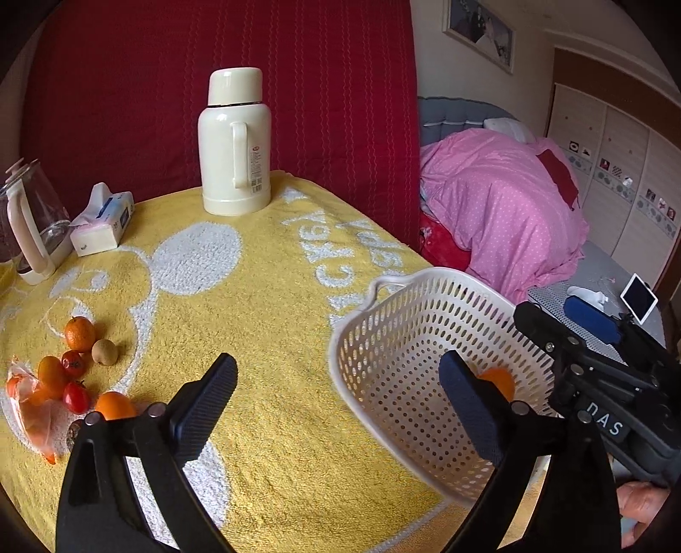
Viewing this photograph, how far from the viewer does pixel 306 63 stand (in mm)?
730

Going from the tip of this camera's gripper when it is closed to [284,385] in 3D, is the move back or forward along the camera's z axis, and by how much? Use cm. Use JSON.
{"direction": "forward", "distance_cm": 6.8}

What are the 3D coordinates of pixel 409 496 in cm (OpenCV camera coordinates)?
(5.0, 15.0, 13.2)

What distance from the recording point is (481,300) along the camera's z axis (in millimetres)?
210

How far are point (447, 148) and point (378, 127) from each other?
0.54m

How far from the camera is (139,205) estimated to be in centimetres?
39.3

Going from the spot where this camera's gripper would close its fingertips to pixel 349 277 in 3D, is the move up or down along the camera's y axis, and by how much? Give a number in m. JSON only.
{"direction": "up", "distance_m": 0.038}

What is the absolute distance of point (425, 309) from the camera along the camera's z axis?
0.23 meters

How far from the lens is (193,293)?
10.26 inches

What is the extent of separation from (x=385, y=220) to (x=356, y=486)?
3.621 feet

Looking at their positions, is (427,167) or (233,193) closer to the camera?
(233,193)

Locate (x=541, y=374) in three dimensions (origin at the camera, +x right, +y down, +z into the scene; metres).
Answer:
(0.175, 0.081, 0.164)

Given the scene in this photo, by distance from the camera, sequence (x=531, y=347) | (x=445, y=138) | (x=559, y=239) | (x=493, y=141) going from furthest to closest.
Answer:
(x=445, y=138) → (x=493, y=141) → (x=559, y=239) → (x=531, y=347)

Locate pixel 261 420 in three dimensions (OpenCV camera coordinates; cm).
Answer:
(-5.8, 10.5, 17.3)

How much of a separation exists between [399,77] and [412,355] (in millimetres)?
1219

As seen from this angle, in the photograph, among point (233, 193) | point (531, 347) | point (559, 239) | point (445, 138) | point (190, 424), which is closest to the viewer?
point (190, 424)

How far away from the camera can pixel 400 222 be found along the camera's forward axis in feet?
3.91

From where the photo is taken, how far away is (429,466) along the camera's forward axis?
0.15 m

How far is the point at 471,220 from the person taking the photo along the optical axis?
1.02 metres

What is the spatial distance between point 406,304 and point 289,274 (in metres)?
0.15

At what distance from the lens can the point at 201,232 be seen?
1.141ft

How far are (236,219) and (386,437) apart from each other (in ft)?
1.23

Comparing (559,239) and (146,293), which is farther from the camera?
(559,239)

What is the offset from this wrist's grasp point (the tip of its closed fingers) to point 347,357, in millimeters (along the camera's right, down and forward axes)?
(7, 16, 38)

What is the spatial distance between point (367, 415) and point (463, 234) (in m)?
1.14

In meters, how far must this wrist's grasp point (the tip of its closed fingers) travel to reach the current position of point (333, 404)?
0.09

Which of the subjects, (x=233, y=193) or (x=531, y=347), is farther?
(x=233, y=193)
